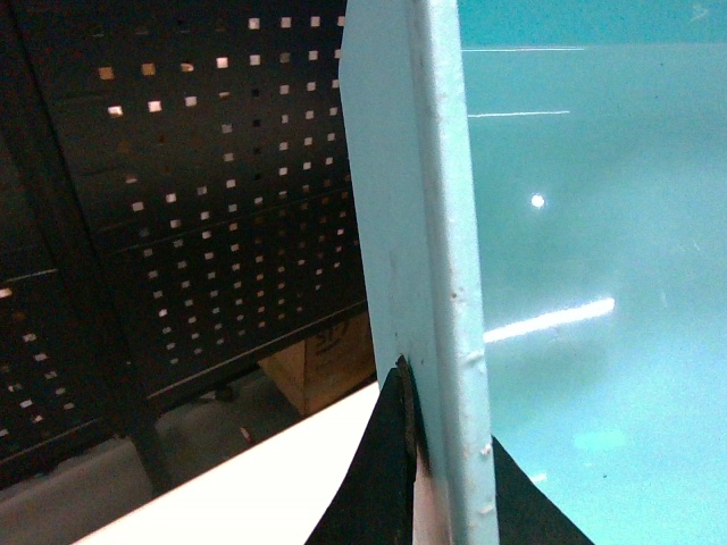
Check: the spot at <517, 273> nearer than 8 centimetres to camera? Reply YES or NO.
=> NO.
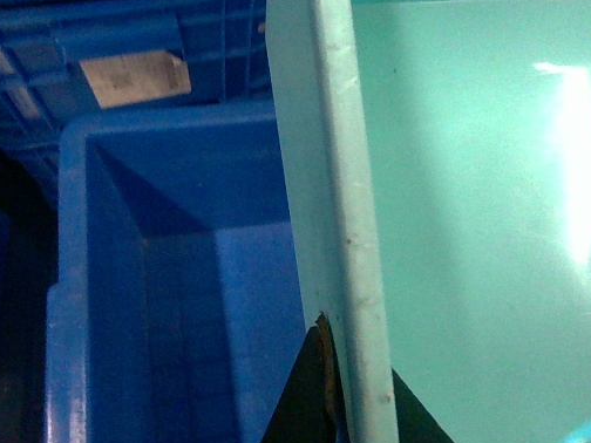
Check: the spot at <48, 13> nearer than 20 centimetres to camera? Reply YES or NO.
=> NO.
